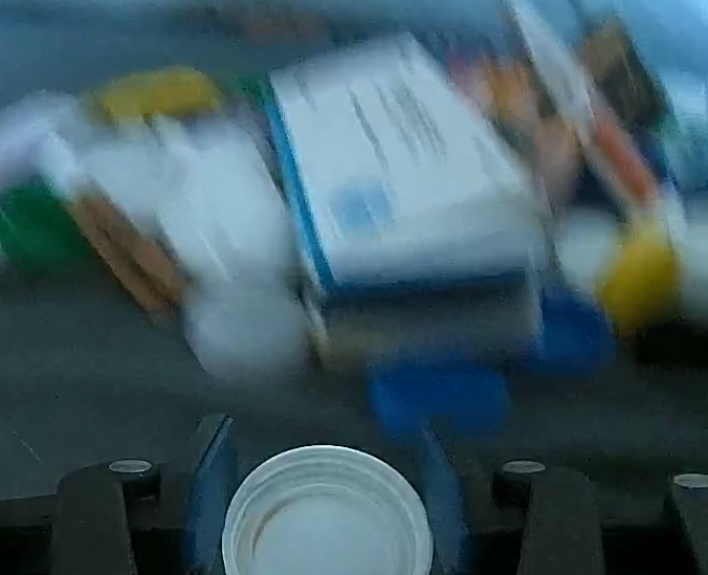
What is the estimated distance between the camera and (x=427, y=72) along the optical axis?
32.5cm

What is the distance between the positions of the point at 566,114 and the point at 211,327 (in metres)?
0.159

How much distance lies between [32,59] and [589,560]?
486 millimetres

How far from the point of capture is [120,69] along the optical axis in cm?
46.6

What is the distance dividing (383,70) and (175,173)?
0.103 m

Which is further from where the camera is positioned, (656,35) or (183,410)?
(656,35)

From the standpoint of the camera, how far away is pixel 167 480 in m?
0.103

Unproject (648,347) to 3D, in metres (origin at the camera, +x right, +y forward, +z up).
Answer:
(0.107, 0.271, -0.022)

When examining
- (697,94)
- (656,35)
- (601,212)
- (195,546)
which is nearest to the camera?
(195,546)

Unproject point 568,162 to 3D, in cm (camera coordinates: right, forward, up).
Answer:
(8.2, 28.9, 4.7)

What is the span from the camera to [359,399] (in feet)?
0.801

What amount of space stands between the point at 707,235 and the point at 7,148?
0.978 feet

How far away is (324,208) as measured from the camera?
26.1 cm

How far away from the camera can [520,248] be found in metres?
0.229

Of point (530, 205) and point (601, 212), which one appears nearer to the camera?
point (530, 205)

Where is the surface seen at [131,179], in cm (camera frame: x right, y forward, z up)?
(-9.1, 31.0, 4.4)

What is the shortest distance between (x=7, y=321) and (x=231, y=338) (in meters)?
0.079

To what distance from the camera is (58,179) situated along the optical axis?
0.297 m

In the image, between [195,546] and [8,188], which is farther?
[8,188]

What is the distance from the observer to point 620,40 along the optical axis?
422 mm

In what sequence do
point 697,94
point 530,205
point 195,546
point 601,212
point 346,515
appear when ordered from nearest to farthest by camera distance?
point 195,546 < point 346,515 < point 530,205 < point 601,212 < point 697,94

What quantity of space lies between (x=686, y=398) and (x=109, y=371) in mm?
196

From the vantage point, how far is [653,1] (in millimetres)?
527
